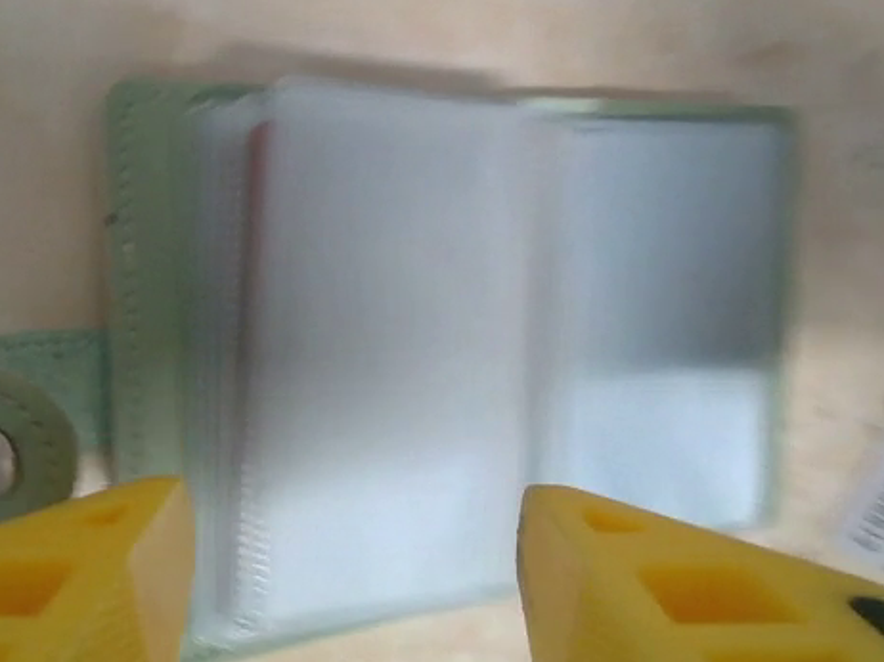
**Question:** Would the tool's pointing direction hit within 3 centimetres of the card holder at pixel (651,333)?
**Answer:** Nope.

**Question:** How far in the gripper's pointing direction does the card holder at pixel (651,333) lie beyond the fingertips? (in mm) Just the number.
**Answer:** 71

